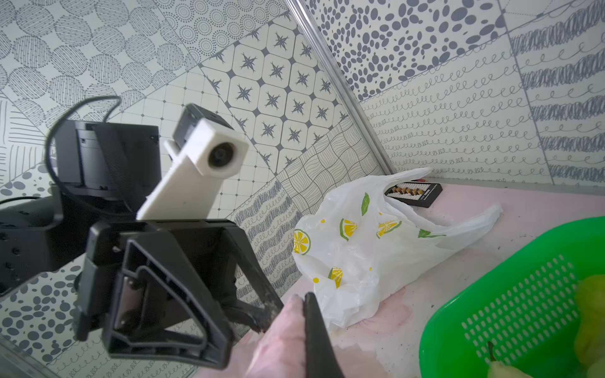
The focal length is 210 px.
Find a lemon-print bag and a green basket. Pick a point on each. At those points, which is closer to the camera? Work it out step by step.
Lemon-print bag: at (366, 246), depth ≈ 46.1 cm
Green basket: at (515, 310), depth ≈ 23.1 cm
Comparison: 23.1 < 46.1
Closer: green basket
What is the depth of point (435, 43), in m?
0.404
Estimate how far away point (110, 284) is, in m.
0.129
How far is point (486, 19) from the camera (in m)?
0.329
